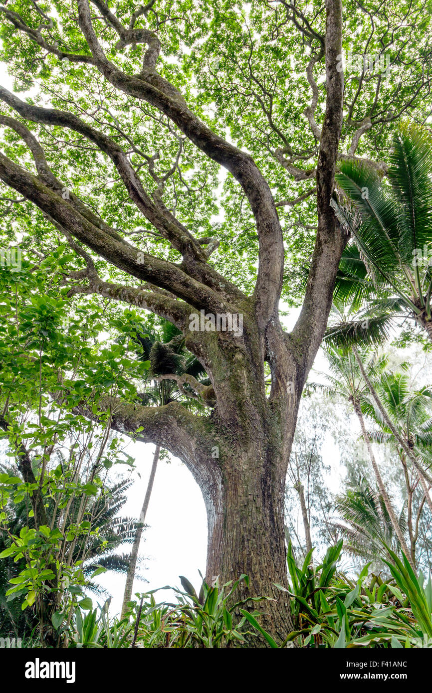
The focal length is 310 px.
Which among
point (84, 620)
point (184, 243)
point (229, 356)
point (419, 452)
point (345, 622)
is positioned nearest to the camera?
point (345, 622)

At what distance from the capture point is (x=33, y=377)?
1.85 metres

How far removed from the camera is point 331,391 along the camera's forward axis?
11570 millimetres

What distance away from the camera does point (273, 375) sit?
338cm

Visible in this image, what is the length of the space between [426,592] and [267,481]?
1.19 meters

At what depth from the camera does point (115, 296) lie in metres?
3.98

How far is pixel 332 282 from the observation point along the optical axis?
12.4 feet

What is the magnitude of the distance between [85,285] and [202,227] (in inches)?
138

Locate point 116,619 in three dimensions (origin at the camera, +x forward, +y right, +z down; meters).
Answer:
(2.45, -0.78, 2.15)

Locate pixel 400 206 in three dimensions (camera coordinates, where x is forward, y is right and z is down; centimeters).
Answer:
(436, 258, -196)

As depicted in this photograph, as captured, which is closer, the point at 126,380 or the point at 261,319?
the point at 126,380

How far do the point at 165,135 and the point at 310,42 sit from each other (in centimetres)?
317

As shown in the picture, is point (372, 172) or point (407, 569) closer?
point (407, 569)

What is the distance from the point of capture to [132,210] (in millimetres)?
7312

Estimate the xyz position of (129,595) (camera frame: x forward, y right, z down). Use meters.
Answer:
(7.36, -2.03, 5.87)

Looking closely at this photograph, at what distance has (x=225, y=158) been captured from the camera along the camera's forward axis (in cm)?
373

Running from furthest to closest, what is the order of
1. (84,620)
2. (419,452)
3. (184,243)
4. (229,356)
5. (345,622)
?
(419,452) > (184,243) > (229,356) > (84,620) > (345,622)

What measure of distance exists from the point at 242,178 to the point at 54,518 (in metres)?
3.80

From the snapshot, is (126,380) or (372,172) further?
(372,172)

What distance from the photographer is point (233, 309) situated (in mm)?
3420

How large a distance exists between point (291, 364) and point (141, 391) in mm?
6237

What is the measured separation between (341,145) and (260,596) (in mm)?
8174

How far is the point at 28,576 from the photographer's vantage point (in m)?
1.27
